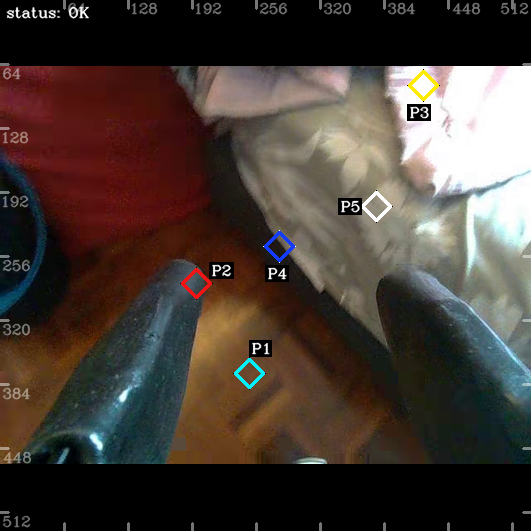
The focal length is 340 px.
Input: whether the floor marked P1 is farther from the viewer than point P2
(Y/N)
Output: Y
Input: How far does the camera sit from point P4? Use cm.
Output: approx. 61.7 cm
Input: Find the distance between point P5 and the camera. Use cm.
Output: approx. 37.4 cm
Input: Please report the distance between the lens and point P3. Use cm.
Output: approx. 35.0 cm
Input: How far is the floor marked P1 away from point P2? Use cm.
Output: approx. 60.7 cm
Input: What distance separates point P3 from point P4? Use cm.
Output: approx. 33.9 cm
